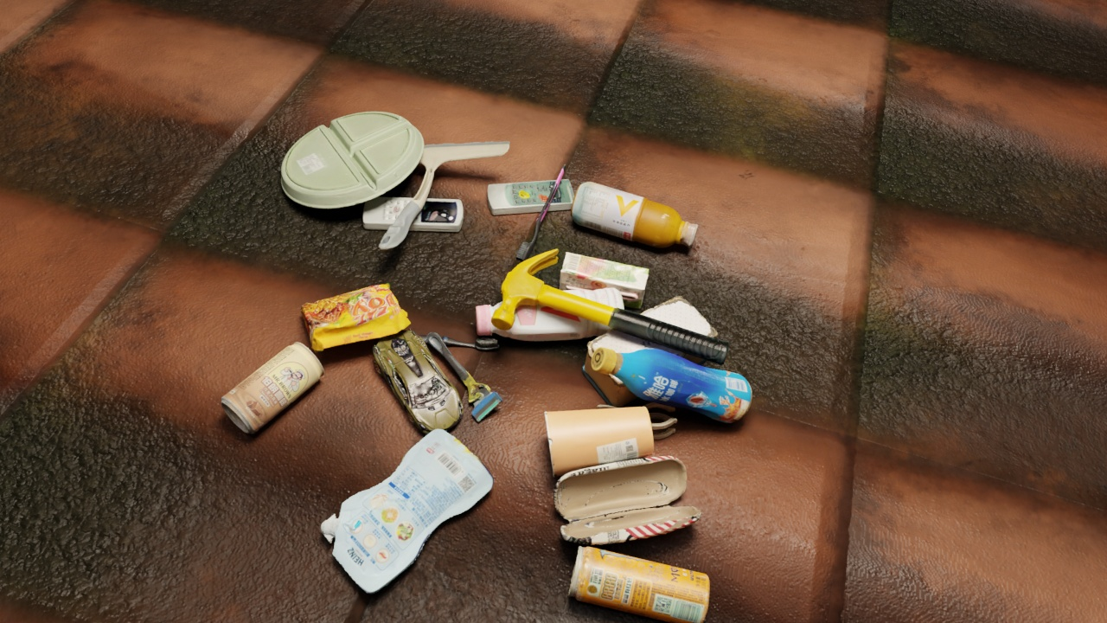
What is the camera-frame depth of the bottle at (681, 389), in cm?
97.4
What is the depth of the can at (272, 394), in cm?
97.9
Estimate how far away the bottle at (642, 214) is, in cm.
119.8
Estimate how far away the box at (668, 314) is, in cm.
105.3
